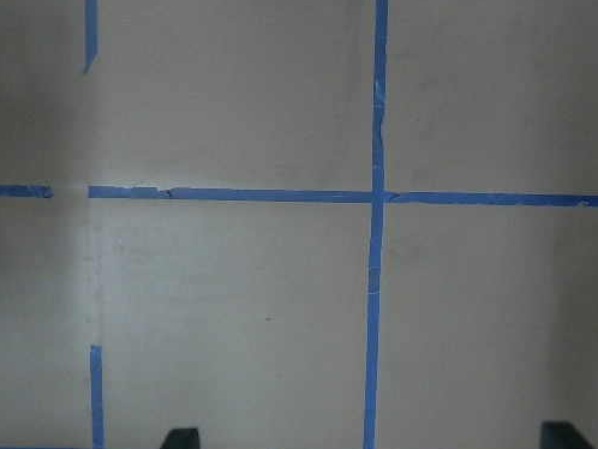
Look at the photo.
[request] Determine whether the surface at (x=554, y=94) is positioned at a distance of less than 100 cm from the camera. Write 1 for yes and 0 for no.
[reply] 1
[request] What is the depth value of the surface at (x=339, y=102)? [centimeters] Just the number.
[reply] 47.1
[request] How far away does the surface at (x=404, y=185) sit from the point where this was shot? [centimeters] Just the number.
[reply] 47.4
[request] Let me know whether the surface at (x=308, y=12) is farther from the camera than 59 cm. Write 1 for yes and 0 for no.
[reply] 0
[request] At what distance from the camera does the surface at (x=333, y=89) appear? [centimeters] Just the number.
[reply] 47.0
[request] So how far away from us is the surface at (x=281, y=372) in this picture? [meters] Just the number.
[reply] 0.494
